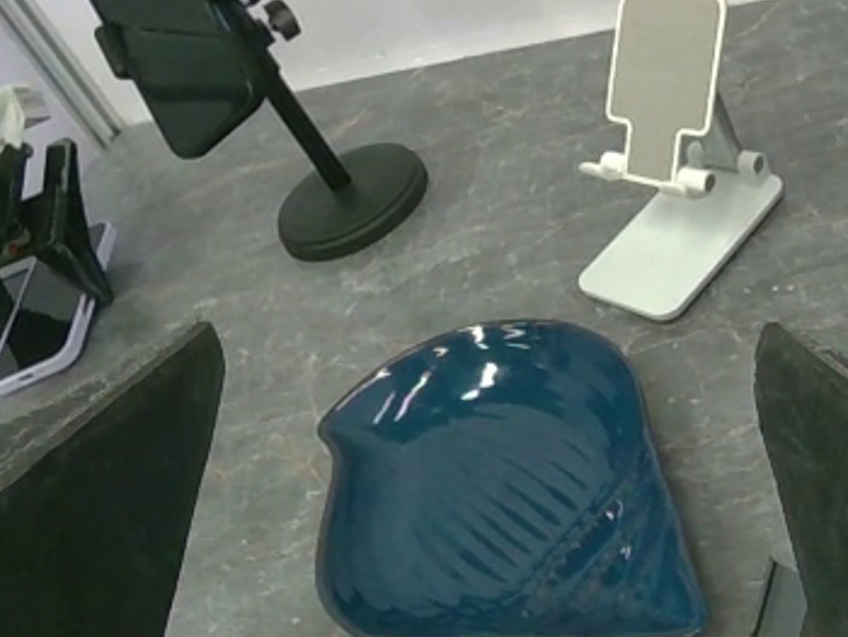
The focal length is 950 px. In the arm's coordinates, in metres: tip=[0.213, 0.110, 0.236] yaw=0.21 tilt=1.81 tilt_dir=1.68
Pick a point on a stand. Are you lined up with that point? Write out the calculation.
Stand: at (708, 219)
Where the gripper would land if lowered vertically: below the picture
Offset right in the picture ≈ 0.036 m
Offset up in the picture ≈ 0.296 m
Picture right, in the arm's axes = (cos(yaw), sin(yaw)) = (cos(0.21), sin(0.21)) = (0.978, 0.208)
Picture up, in the arm's axes = (-sin(yaw), cos(yaw)) = (-0.208, 0.978)
Move = offset right × picture right + offset up × picture up = 0.036 × (0.978, 0.208) + 0.296 × (-0.208, 0.978) = (-0.026, 0.297) m
Goal = tip + move = (0.213, 0.110) + (-0.026, 0.297) = (0.187, 0.407) m
Length of the move = √((-0.026)² + 0.297²) = 0.298 m
Lined up (within 0.02 m)? 0.298 ≥ 0.02, so no
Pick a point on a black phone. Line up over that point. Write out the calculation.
Black phone: at (165, 42)
Where the gripper would land if lowered vertically: below the picture
Offset right in the picture ≈ -0.214 m
Offset up in the picture ≈ 0.386 m
Picture right, in the arm's axes = (cos(yaw), sin(yaw)) = (cos(0.21), sin(0.21)) = (0.978, 0.208)
Picture up, in the arm's axes = (-sin(yaw), cos(yaw)) = (-0.208, 0.978)
Move = offset right × picture right + offset up × picture up = -0.214 × (0.978, 0.208) + 0.386 × (-0.208, 0.978) = (-0.290, 0.333) m
Goal = tip + move = (0.213, 0.110) + (-0.290, 0.333) = (-0.077, 0.443) m
Length of the move = √((-0.290)² + 0.333²) = 0.442 m
Lined up already (within 0.02 m)? 0.442 ≥ 0.02, so no
